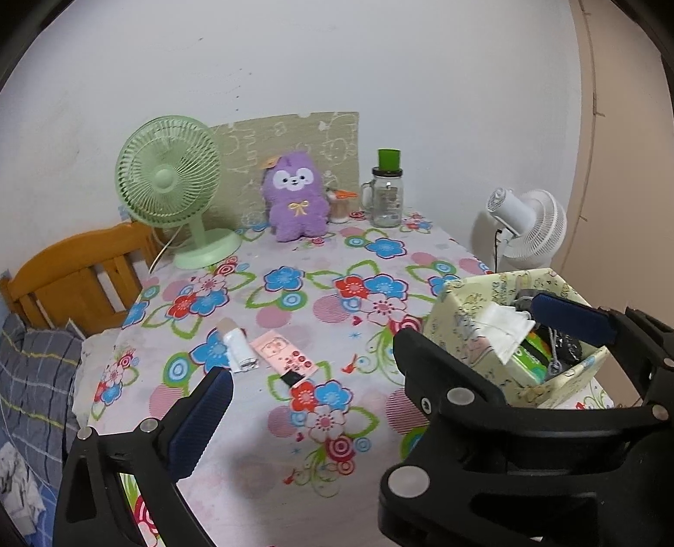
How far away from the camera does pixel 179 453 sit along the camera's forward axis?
59 millimetres

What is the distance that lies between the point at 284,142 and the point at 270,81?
16.9cm

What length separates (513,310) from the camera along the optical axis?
0.823 ft

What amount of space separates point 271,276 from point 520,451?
463 millimetres

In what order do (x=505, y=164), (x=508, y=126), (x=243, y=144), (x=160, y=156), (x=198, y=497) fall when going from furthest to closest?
(x=505, y=164) > (x=508, y=126) > (x=243, y=144) > (x=160, y=156) > (x=198, y=497)

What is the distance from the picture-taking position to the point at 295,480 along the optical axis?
0.608 feet

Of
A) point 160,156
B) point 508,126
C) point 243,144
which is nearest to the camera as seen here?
point 160,156

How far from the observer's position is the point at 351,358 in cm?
31.0

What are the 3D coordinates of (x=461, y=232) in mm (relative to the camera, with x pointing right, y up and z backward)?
(443, 152, -874)

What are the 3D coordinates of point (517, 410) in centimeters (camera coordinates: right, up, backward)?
(4.3, -3.1, -4.6)

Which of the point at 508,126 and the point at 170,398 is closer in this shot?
the point at 170,398

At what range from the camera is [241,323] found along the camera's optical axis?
0.37 meters

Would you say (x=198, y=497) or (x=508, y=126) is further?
(x=508, y=126)

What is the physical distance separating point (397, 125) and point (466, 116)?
0.24 m

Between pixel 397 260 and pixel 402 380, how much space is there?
0.27m

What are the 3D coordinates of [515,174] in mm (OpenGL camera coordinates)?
(664, 388, -793)

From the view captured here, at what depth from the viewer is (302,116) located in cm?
57.9

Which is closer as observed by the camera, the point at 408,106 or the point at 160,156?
the point at 160,156

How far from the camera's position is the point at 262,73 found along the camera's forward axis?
1.611 feet

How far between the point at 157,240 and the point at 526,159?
126.1 cm

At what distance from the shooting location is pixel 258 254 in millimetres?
549

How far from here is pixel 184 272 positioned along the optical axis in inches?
19.88

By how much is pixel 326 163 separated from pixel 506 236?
0.59 m
